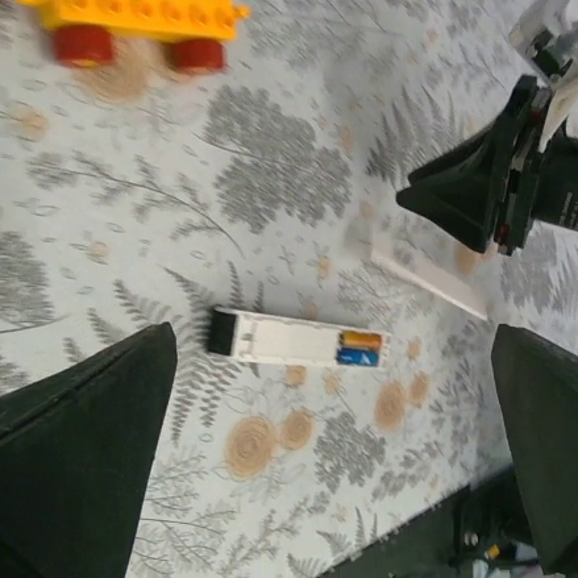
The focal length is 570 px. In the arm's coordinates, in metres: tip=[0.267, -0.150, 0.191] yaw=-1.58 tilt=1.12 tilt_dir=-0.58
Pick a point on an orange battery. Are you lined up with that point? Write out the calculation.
Orange battery: at (354, 340)
Spot straight below the gripper: (55, 301)
Gap right in the image ~ 0.193 m
Gap up in the image ~ -0.036 m
Image right, in the arm's axes = (cos(yaw), sin(yaw)) = (cos(-1.58), sin(-1.58)) = (-0.009, -1.000)
Image up, in the arm's axes = (-sin(yaw), cos(yaw)) = (1.000, -0.009)
Move = gap right * image right + gap up * image up = 0.193 * (-0.009, -1.000) + (-0.036) * (1.000, -0.009) = (-0.038, -0.193) m
New position = tip + move = (0.267, -0.150) + (-0.038, -0.193) = (0.229, -0.343) m
Length of the move = sqrt((-0.038)**2 + (-0.193)**2) = 0.197 m
Lined up (within 0.02 m)? 0.197 >= 0.02, so no
